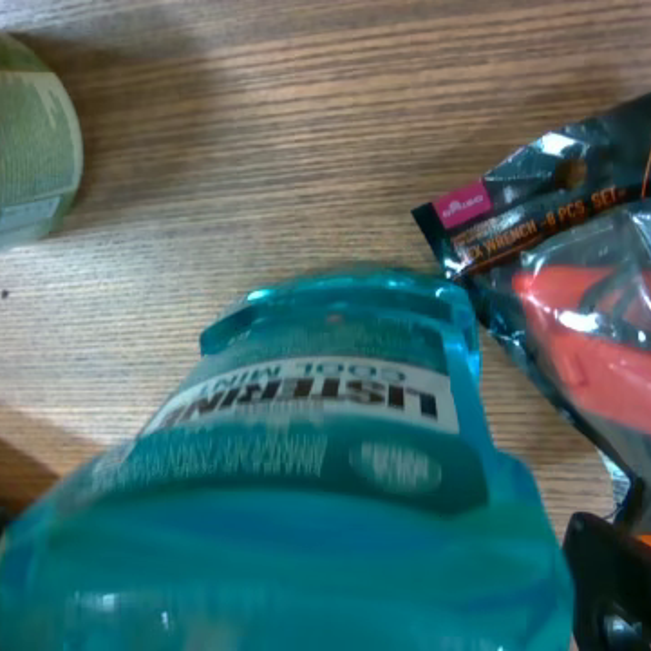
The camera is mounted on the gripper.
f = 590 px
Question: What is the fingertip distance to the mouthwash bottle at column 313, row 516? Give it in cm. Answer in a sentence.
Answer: The distance from the fingertips to the mouthwash bottle at column 313, row 516 is 3 centimeters.

